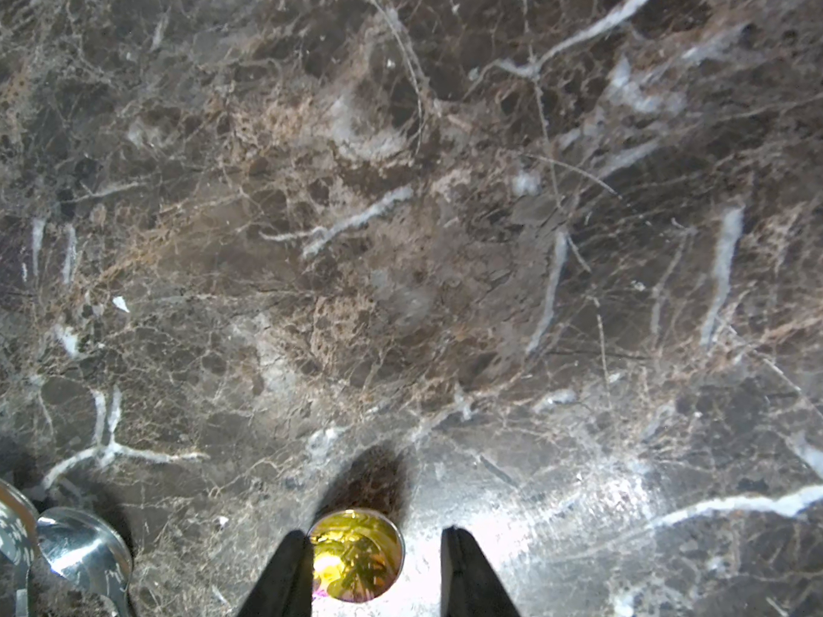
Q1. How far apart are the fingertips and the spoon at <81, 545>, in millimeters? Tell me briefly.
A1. The gap between the jaw tips and the spoon at <81, 545> is about 159 millimeters.

